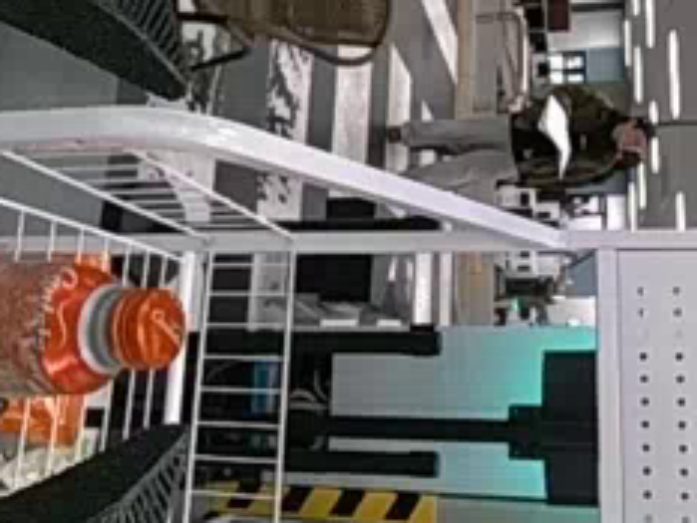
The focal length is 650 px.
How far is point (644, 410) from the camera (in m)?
0.457
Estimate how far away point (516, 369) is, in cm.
213.8
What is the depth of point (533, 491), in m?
2.006
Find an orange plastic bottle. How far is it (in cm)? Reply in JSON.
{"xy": [7, 327], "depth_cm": 28.4}
